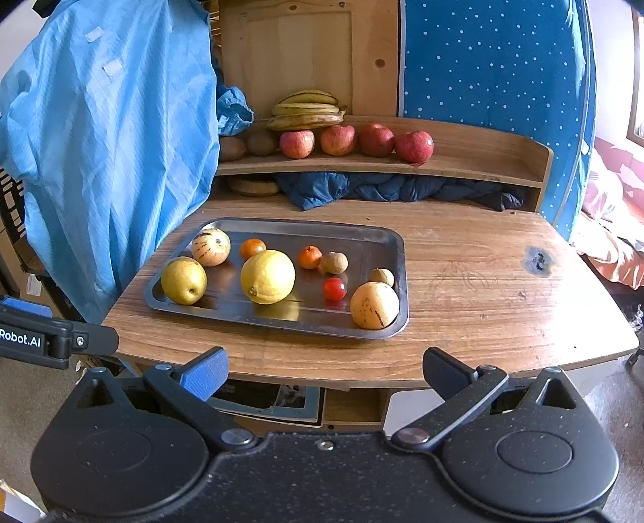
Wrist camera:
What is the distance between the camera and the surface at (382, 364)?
It's about 259 millimeters away.

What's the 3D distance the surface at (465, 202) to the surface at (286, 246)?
Around 349 millimeters, point to point.

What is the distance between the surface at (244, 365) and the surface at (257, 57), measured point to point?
I get 555 millimeters.

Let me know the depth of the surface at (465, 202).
About 513 millimeters from the camera.

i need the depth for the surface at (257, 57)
468 millimeters.

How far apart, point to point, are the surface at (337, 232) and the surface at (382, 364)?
Just about 215 millimeters.

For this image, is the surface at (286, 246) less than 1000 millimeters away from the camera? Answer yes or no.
yes

